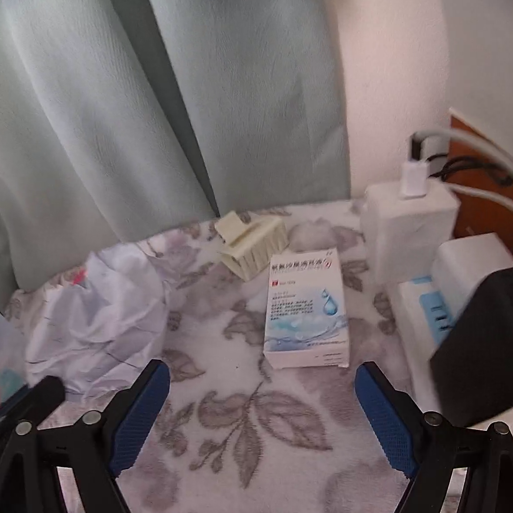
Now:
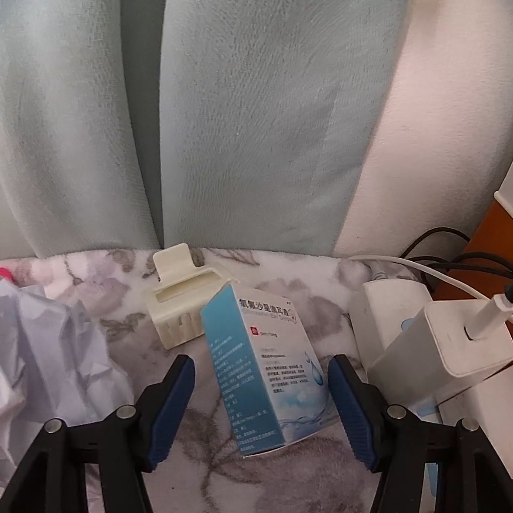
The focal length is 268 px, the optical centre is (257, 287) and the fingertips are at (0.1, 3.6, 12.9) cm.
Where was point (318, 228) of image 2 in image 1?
[328, 179]
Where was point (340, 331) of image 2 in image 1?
[356, 245]
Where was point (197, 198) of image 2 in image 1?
[233, 178]
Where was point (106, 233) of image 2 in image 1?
[176, 216]
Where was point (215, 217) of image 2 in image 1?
[250, 188]
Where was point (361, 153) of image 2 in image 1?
[337, 114]
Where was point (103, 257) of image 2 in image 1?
[176, 233]
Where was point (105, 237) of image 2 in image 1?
[175, 219]
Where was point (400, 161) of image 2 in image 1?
[373, 110]
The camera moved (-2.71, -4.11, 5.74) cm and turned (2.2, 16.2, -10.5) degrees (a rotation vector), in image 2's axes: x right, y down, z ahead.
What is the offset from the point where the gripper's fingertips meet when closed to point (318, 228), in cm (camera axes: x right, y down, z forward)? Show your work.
Same point in image 1: (328, 179)
Lens distortion: too large to triangulate
Estimated depth ≈ 18.5 cm
Right of the camera ≈ 4.4 cm
Down from the camera ≈ -4.2 cm
Offset = (right, down, depth) − fingertips = (4.4, -4.2, 18.5) − (0.1, 3.6, 12.9) = (4.3, -7.8, 5.6) cm
If I closed now, would that point be between the fingertips? no
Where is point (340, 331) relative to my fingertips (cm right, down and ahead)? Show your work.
Same point in image 1: (356, 245)
Lens distortion: small
With the camera's turn undone = (356, 245) rotated by (-2.2, -16.2, 10.5) degrees = (281, 269)
Shift in y = 269 − 331 = -62 px
Pixels from centre = 269 − 287 = -18 px
Depth = (focal length × move down − pixels from centre × move ahead) / shift = (268 × (-4.11) − (-18) × 5.74) / (-62) = (-1101.48 − (-103.32)) / (-62) = -998.16 / (-62) = 16.1 cm
Right of the camera ≈ 5.2 cm
Down from the camera ≈ 2.8 cm
Offset = (right, down, depth) − fingertips = (5.2, 2.8, 16.1) − (0.1, 3.6, 12.9) = (5.1, -0.8, 3.2) cm
If I closed now, would that point be between the fingertips? no
